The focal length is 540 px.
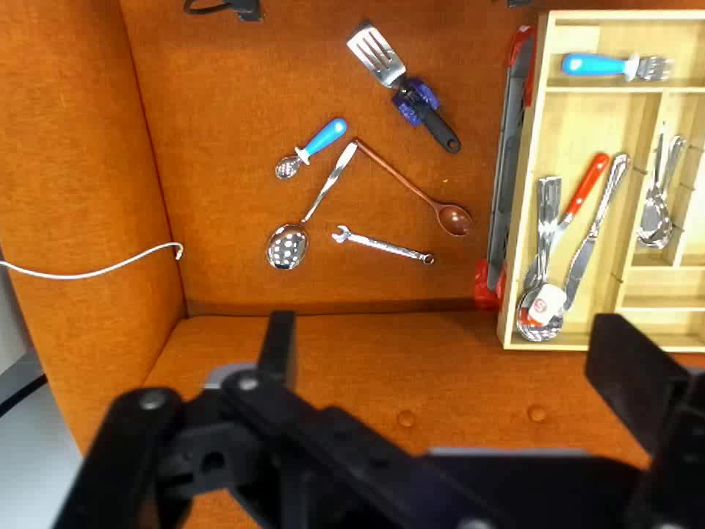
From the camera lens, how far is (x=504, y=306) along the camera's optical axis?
2.345 ft

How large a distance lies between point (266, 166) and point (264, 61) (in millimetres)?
143

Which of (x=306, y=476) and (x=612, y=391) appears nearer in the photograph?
(x=306, y=476)

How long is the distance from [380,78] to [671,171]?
374 mm

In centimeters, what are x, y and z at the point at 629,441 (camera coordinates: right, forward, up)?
(31.6, 61.6, -20.2)

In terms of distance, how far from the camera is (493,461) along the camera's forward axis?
0.095 metres

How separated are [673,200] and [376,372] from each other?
1.382ft

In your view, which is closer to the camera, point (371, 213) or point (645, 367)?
point (645, 367)

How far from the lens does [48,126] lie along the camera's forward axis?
69.1 cm

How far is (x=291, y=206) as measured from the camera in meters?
0.806

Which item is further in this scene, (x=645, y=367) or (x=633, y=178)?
(x=633, y=178)

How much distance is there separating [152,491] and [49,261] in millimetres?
782

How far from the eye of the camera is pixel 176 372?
78.4 cm

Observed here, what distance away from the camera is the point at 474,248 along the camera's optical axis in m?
0.817

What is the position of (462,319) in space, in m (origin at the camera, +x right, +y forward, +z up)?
(0.166, 0.814, -0.084)

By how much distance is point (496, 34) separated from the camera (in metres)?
0.711

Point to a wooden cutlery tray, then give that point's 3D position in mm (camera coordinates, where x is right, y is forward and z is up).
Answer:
(595,235), at (297, 661, 35)

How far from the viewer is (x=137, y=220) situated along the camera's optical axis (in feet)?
2.579
